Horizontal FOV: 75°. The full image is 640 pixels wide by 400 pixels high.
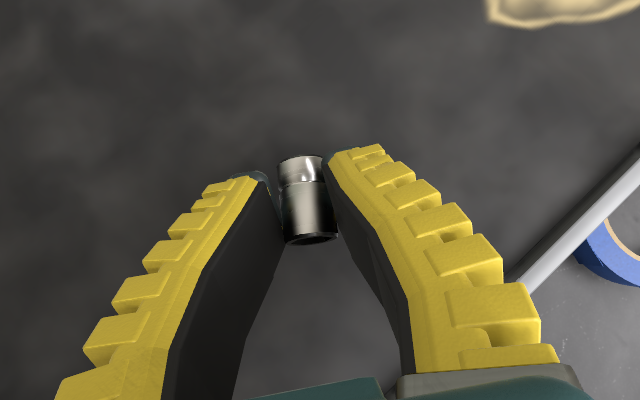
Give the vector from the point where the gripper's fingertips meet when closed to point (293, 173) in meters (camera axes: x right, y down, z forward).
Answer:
(-0.003, -0.010, -0.002)

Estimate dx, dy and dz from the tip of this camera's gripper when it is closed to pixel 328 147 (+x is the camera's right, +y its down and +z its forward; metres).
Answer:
(0.010, -0.025, 0.048)

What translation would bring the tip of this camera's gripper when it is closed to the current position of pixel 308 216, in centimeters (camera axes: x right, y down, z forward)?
(0.2, 0.4, -0.6)

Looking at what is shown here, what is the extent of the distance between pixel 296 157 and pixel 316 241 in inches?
1.21

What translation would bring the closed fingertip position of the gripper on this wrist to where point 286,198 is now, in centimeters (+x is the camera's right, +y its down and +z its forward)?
(-0.5, -0.2, -0.2)

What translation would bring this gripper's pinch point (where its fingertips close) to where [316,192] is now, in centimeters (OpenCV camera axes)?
(0.5, -0.4, -0.3)

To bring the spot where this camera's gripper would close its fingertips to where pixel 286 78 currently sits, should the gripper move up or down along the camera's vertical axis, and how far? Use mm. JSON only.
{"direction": "up", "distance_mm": 57}

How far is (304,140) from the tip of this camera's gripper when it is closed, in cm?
5.6

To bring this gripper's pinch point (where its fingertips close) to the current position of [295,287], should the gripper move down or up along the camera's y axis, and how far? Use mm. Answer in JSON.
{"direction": "down", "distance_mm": 37}

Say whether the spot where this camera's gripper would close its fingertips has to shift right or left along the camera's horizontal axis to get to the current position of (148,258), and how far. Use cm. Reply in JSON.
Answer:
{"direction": "left", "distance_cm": 3.8}

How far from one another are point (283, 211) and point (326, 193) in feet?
0.05

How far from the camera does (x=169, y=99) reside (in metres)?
0.19

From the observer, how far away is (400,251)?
0.281ft

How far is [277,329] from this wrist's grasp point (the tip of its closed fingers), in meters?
0.07

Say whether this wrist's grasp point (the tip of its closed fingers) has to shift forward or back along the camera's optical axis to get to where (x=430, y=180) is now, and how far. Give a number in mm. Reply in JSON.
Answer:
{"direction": "forward", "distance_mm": 48}

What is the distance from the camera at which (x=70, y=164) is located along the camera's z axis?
0.610 feet

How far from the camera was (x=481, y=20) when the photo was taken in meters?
0.20

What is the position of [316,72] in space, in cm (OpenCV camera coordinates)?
(-0.2, -5.8, 19.1)

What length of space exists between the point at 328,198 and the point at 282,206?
0.051ft

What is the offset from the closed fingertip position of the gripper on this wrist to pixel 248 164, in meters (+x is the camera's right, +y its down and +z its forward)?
(-0.026, -0.017, 0.047)
